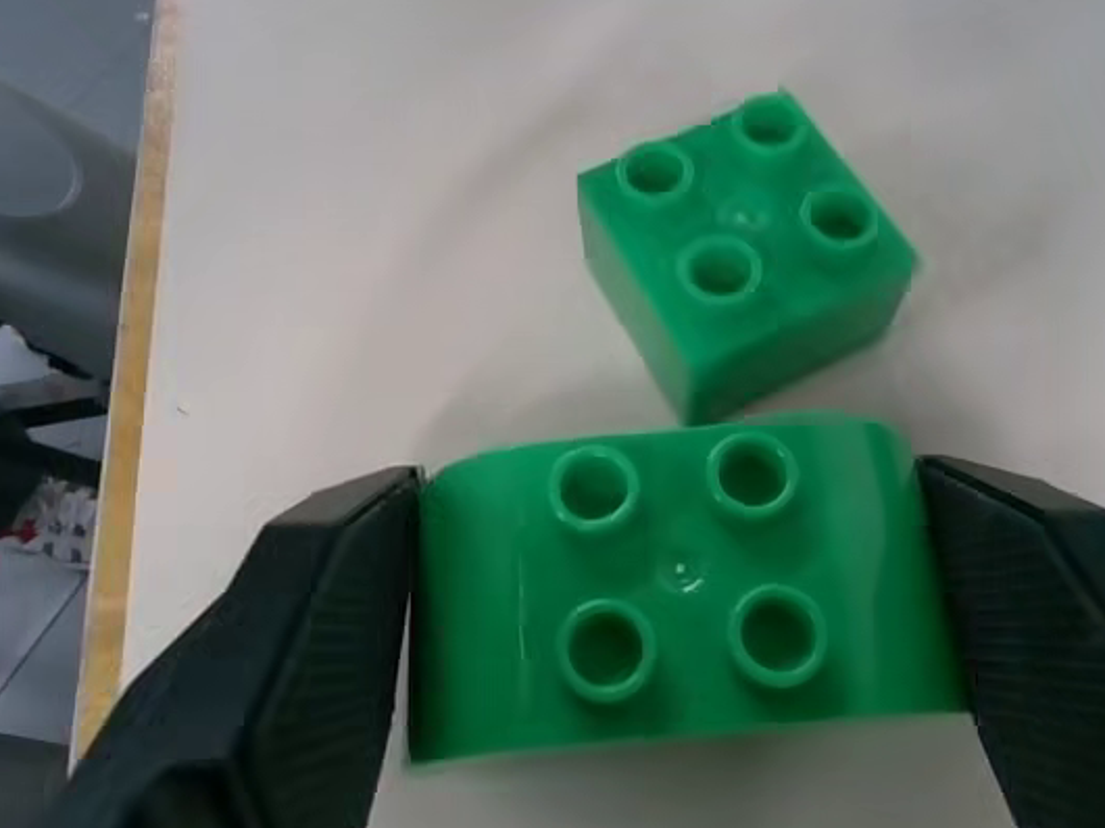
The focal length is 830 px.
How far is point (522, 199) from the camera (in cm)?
13.6
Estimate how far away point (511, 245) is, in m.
0.133
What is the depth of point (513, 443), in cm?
12.0
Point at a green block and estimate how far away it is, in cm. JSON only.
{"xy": [749, 263], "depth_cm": 10.1}
